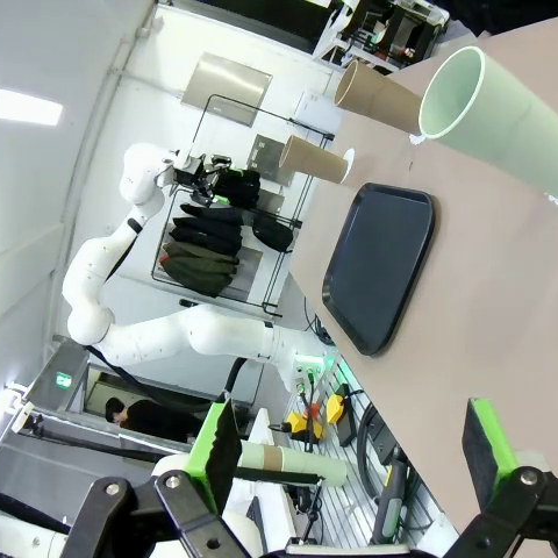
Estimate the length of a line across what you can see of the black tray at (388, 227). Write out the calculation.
Physical size ≈ 26.4 cm
Opposite edges: (348, 335), (404, 189)
Size in the image = sqrt((404 - 348)^2 + (335 - 189)^2) = 156 px
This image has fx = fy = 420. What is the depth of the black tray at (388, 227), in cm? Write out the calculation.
Depth = focal length * physical size / size in the image = 420 * 26.4 / 156 = 71.1 cm
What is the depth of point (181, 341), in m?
1.062
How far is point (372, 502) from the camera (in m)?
0.773
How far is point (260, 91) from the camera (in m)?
3.987
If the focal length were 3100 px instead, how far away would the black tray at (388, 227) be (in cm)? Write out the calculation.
Depth = focal length * physical size / size in the image = 3100 * 26.4 / 156 = 524.6 cm
